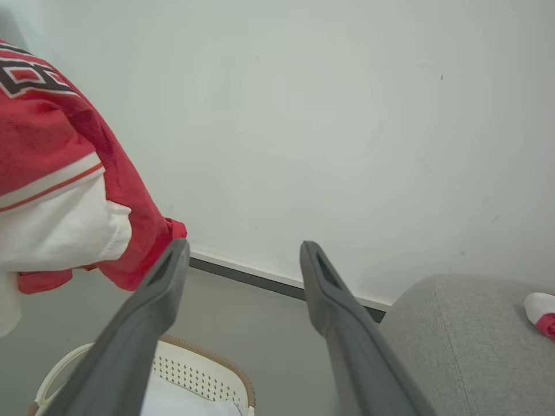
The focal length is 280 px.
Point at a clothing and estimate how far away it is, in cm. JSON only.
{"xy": [13, 194], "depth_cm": 17.4}
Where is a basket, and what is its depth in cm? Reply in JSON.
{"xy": [188, 366], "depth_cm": 51.1}
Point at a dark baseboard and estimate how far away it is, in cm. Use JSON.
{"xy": [221, 270], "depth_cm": 88.5}
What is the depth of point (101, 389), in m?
0.058
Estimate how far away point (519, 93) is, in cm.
46.3
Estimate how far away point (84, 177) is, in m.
0.206
